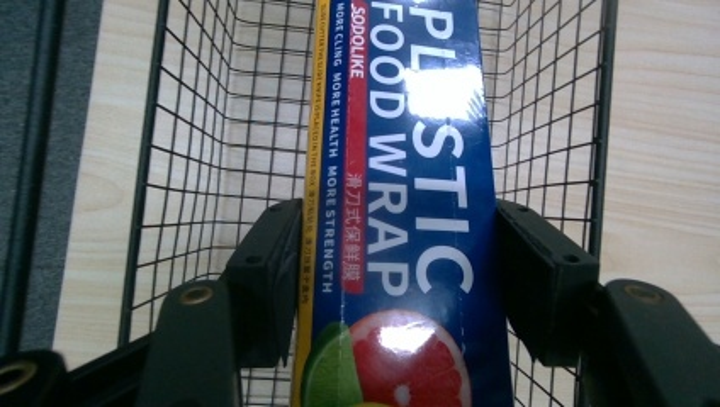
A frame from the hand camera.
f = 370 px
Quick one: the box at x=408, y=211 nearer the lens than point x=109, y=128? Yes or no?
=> Yes.
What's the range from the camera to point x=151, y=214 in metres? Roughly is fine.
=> 0.18 meters.
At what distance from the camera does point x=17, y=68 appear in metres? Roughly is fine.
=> 0.76 meters.
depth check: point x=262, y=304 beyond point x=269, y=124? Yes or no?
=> No.
